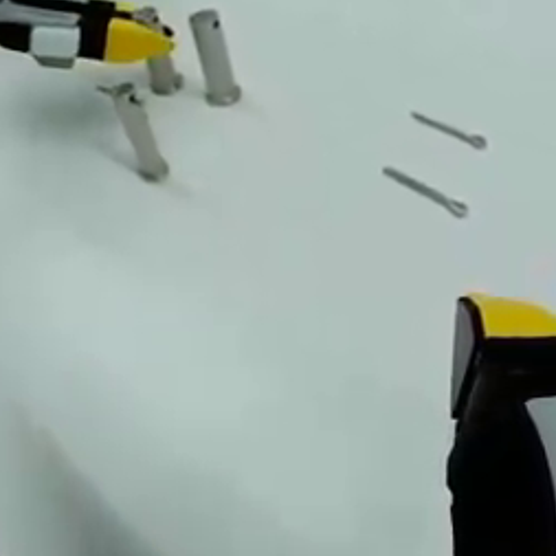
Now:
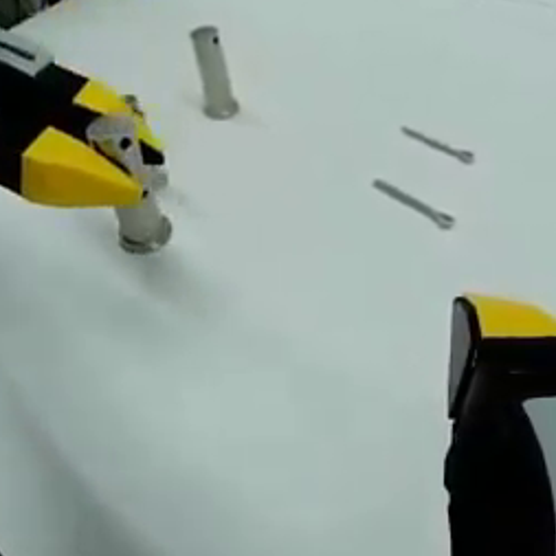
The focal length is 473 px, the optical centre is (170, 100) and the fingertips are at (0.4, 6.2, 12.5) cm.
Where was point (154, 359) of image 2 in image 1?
[153, 352]
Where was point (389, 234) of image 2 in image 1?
[397, 223]
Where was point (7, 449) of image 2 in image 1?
[5, 447]
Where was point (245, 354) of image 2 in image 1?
[251, 350]
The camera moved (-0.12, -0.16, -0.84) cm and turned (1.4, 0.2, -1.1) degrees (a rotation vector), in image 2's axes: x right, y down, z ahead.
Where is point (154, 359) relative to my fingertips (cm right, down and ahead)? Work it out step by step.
In image 1: (153, 352)
Lens distortion: too large to triangulate
Estimated depth ~ 19.0 cm
Right of the camera ~ -0.7 cm
Down from the camera ~ 11.7 cm
Offset = (right, down, depth) - fingertips = (-0.7, 11.7, 19.0) - (0.4, 6.2, 12.5) = (-1.1, 5.5, 6.5) cm
Between the fingers? no
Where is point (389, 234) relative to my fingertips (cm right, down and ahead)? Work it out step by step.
In image 1: (397, 223)
Lens distortion: too large to triangulate
Estimated depth ~ 21.3 cm
Right of the camera ~ 11.0 cm
Down from the camera ~ 6.7 cm
Offset = (right, down, depth) - fingertips = (11.0, 6.7, 21.3) - (0.4, 6.2, 12.5) = (10.6, 0.5, 8.8) cm
Between the fingers? no
